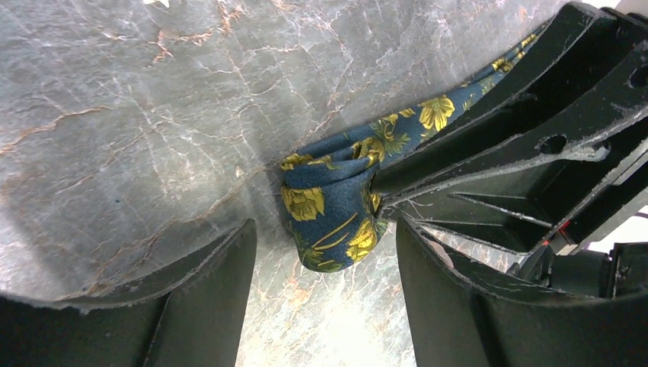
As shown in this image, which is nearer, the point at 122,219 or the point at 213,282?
the point at 213,282

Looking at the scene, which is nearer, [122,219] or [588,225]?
[122,219]

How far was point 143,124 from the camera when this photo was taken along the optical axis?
127 millimetres

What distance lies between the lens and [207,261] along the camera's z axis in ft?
0.311

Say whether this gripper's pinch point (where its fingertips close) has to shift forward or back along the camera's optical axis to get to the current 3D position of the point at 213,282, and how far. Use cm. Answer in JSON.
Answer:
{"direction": "back", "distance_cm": 5.7}

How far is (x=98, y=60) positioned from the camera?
117mm

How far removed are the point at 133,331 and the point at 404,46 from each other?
0.751 ft

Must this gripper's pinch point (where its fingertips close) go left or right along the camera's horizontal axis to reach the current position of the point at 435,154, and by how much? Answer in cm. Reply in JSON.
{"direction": "right", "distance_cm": 5.6}

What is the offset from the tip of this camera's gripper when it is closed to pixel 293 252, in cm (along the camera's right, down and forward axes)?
(-1.7, 1.8, 2.8)

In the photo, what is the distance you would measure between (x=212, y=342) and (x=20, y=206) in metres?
0.078

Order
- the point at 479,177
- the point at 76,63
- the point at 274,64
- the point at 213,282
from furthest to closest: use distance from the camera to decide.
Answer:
the point at 274,64 > the point at 479,177 > the point at 76,63 > the point at 213,282

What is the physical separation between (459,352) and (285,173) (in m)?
0.101

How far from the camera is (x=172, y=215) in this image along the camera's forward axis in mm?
136

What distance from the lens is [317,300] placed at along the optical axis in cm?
19.0

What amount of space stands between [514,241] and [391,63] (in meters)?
0.134

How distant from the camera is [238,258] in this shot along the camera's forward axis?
11.5 cm

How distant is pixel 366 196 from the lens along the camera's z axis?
0.518ft

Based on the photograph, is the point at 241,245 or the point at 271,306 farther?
the point at 271,306

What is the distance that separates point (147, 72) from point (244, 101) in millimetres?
42

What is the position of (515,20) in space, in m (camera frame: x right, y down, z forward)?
(0.200, -0.176, 0.351)

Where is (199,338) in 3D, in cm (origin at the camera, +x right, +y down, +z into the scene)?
(-3.3, 3.9, 8.3)

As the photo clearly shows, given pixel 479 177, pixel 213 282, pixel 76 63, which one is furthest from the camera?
pixel 479 177

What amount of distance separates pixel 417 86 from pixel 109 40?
19.1 cm

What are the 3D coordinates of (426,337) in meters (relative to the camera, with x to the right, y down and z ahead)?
(0.030, 0.047, 0.102)

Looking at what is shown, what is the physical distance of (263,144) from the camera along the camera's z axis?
0.531 ft

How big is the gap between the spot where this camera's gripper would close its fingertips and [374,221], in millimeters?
27

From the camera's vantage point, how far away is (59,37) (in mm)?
110
